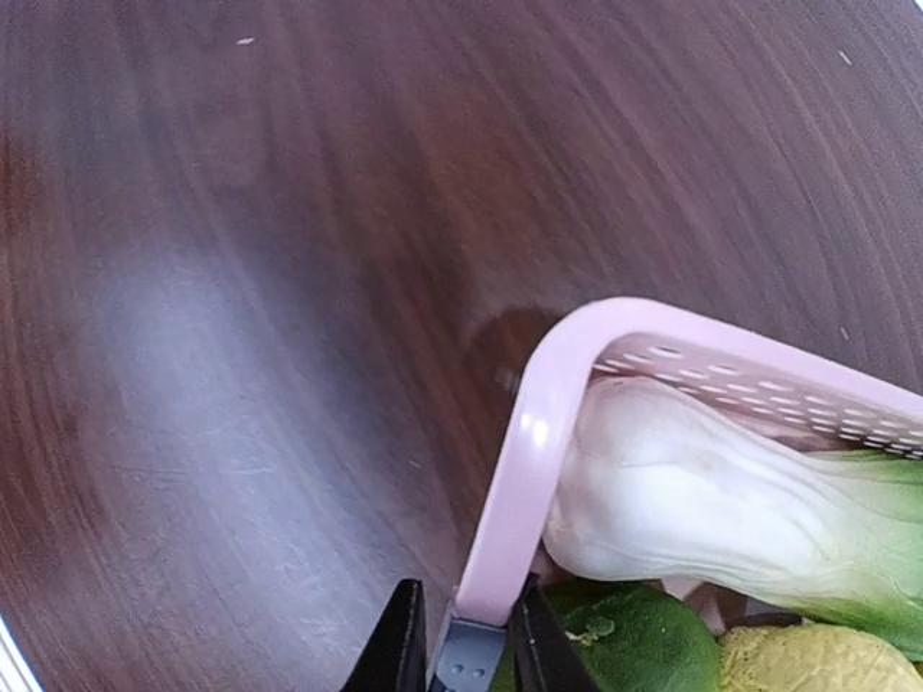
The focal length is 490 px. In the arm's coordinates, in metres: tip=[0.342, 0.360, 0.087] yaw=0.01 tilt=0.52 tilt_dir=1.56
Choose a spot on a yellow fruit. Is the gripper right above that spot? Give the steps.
Yellow fruit: pixel (805, 656)
Spot straight below the gripper: (476, 604)
Error right in the picture ≈ 0.114 m
Error up in the picture ≈ -0.054 m
Picture right, in the arm's axes = (cos(yaw), sin(yaw)) = (cos(0.01), sin(0.01)) = (1.000, 0.010)
Picture up, in the arm's axes = (-sin(yaw), cos(yaw)) = (-0.010, 1.000)
Move = error right × picture right + error up × picture up = 0.114 × (1.000, 0.010) + (-0.054) × (-0.010, 1.000) = (0.115, -0.053) m
New position = tip + move = (0.342, 0.360) + (0.115, -0.053) = (0.457, 0.307) m
Distance to move = √(0.115² + (-0.053)²) = 0.127 m
Lined up (within 0.02 m)? 0.127 ≥ 0.02, so no
